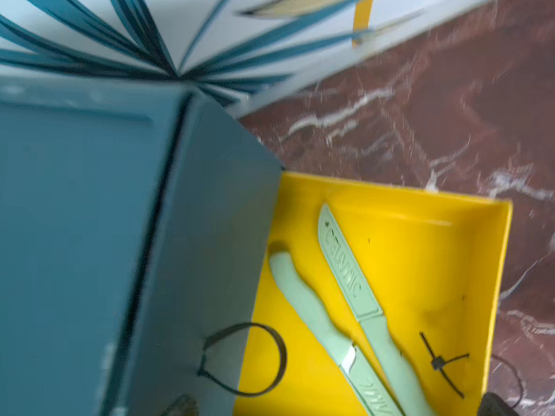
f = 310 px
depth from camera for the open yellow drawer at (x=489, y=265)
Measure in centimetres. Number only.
14.8
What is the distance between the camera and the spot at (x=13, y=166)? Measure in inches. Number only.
5.8
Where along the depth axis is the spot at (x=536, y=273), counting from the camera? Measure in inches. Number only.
9.1
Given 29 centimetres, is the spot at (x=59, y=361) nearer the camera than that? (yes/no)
yes
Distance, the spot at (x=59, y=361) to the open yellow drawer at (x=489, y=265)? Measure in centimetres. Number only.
18.8
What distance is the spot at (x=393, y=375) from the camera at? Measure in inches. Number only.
7.7
